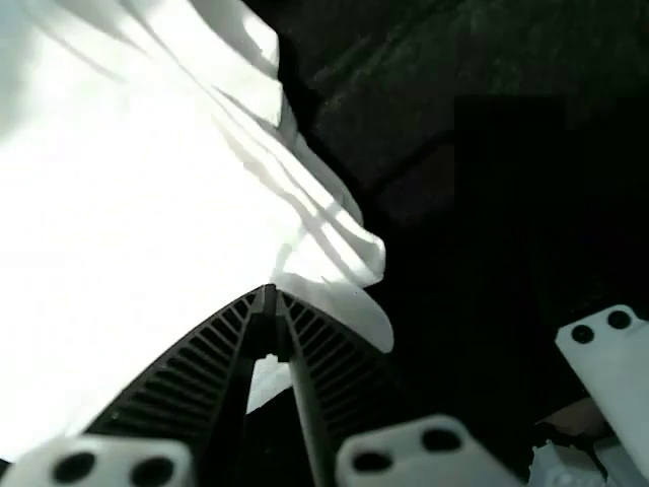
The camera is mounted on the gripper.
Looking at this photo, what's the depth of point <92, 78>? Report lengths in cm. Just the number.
13.2
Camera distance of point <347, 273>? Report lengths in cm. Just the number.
14.5
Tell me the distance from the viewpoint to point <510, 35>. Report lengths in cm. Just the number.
13.9
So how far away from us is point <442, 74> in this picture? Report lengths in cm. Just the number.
14.4
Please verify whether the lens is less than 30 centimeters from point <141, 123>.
yes
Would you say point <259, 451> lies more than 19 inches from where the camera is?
no
